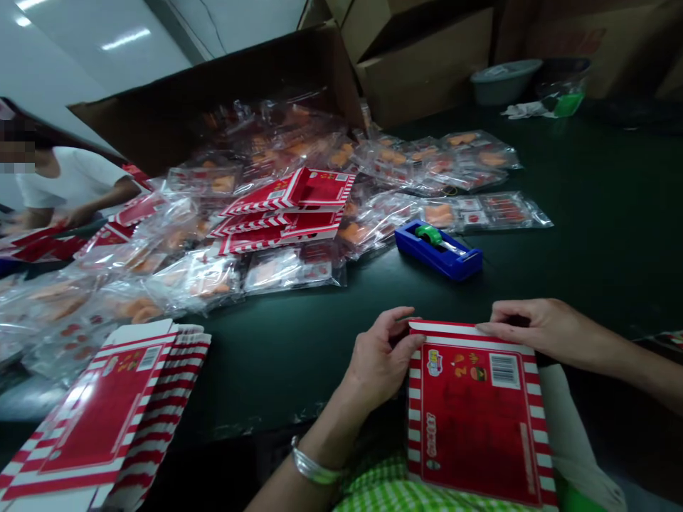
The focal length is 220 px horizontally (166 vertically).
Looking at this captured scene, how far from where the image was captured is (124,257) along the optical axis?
61.5cm

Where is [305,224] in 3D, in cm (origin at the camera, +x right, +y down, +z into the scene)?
(-7.4, -8.9, 46.7)

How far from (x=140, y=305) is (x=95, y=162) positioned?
1.184 m

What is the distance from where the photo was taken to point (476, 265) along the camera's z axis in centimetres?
34.9

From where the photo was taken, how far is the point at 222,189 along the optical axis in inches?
24.50

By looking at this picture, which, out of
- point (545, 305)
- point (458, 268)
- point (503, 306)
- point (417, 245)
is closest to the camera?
point (545, 305)

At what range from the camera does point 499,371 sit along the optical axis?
0.237m

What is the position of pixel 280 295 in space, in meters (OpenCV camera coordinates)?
(-0.122, 0.106, 0.456)

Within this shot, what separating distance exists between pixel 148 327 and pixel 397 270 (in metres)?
0.469

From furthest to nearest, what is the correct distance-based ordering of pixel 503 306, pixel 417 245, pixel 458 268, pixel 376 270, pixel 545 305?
pixel 376 270 > pixel 417 245 > pixel 458 268 > pixel 503 306 > pixel 545 305

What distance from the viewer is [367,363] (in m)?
0.233

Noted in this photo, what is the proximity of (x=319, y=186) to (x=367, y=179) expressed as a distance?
0.175m

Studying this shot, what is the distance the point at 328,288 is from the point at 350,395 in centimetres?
24.2

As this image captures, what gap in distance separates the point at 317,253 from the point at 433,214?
0.893ft

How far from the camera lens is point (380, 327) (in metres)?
0.252

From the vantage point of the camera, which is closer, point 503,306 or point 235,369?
point 503,306

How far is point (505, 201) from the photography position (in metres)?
0.452

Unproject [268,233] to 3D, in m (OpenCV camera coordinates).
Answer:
(-0.169, -0.069, 0.522)

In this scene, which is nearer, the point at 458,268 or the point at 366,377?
the point at 366,377

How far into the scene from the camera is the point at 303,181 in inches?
18.38

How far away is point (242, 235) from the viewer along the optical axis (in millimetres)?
541

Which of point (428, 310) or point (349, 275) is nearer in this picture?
point (428, 310)

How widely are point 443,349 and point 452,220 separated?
33.3cm
